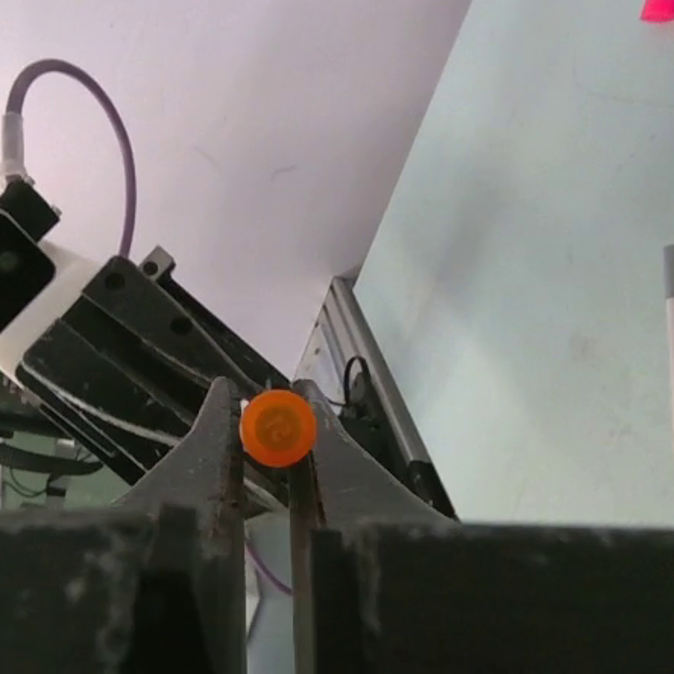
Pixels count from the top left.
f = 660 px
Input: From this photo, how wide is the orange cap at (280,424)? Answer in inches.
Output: Something like 0.5 inches.
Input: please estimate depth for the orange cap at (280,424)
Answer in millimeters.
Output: Estimated at 107 millimeters.
